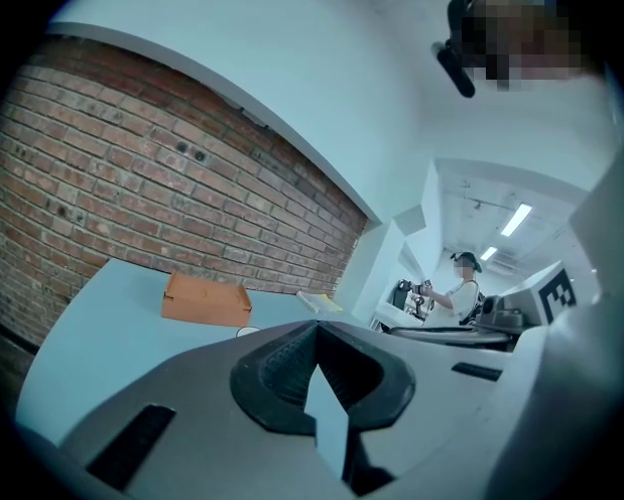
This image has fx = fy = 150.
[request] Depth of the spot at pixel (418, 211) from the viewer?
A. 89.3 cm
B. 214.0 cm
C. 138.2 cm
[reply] A
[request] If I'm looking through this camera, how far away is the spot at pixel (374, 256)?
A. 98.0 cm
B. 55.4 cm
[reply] A
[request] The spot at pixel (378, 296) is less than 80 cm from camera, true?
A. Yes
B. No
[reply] B
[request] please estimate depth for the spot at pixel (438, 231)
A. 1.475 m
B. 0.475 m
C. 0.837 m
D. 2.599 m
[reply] D
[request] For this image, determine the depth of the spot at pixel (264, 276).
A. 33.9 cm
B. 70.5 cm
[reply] B
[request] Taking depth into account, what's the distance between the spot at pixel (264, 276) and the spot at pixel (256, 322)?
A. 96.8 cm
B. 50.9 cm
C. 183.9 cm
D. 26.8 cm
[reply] D
